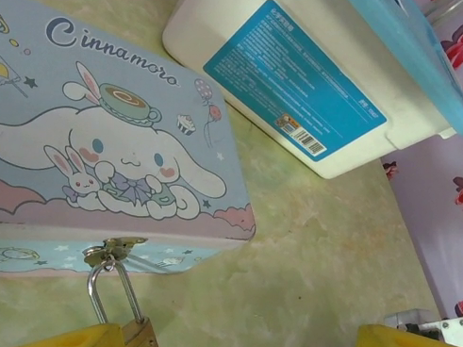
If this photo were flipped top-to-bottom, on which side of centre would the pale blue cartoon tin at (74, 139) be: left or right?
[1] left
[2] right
1

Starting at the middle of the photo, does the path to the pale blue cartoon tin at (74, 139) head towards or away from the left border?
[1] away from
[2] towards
2

